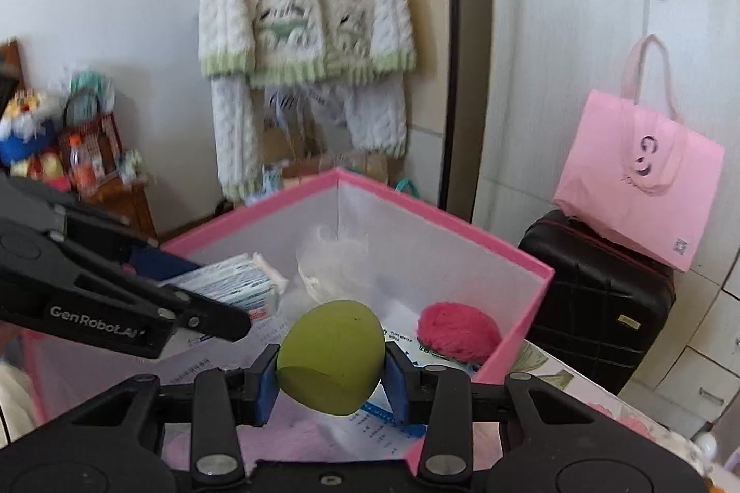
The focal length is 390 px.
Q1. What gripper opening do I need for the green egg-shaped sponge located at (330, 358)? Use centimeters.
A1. 3.3 cm.

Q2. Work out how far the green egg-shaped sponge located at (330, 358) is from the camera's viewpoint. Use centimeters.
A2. 11.8 cm.

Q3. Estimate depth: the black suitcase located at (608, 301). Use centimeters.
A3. 58.5 cm.

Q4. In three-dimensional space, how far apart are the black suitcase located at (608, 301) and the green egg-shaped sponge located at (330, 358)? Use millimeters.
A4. 698 mm.

